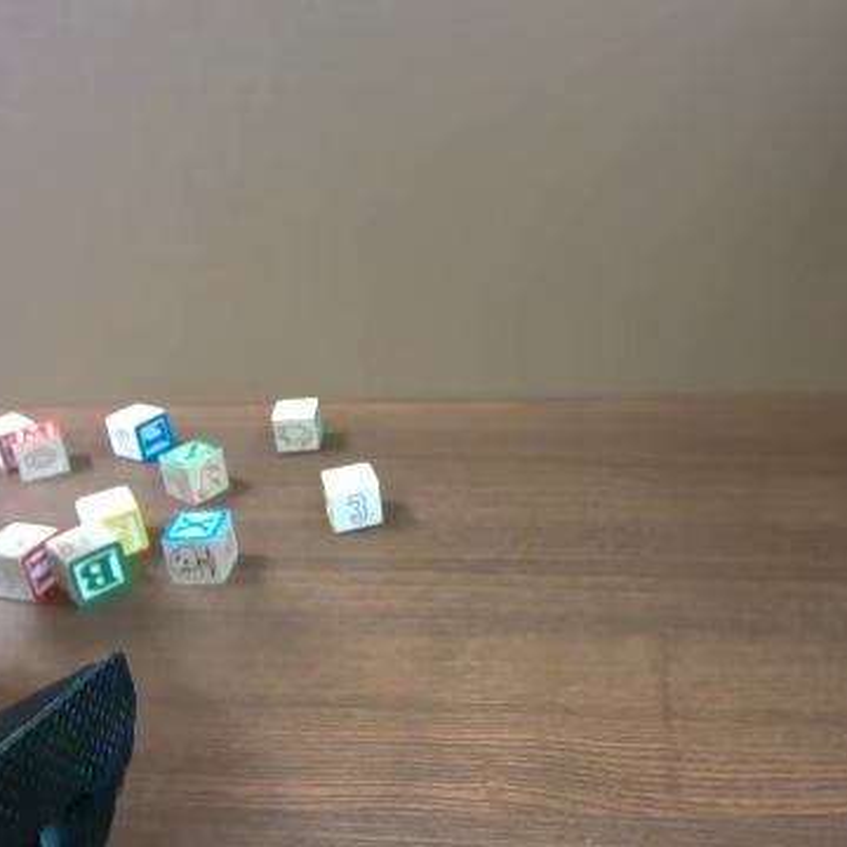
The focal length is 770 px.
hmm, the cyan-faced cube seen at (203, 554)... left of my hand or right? left
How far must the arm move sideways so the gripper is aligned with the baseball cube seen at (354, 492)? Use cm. left 9.0 centimeters
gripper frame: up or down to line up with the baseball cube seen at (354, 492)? down
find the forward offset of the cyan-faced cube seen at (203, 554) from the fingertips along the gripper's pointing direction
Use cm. 27.1 centimeters
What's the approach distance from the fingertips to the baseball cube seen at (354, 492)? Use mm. 324 millimeters
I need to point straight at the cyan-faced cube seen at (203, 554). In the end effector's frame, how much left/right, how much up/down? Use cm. left 16.2 centimeters, down 16.5 centimeters
